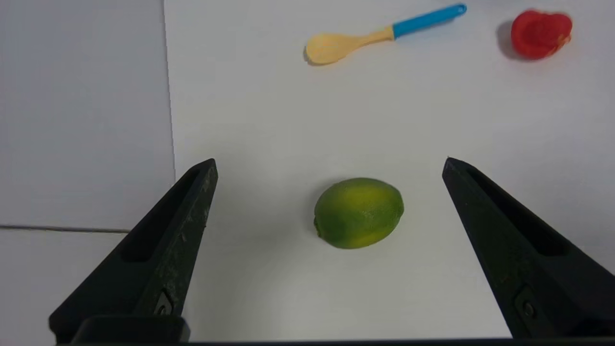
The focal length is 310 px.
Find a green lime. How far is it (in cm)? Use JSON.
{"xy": [358, 212], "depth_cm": 27.0}
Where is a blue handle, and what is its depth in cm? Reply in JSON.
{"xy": [428, 20], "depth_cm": 33.4}
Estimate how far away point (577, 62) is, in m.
0.295
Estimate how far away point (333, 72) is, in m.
0.373
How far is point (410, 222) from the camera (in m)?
0.313
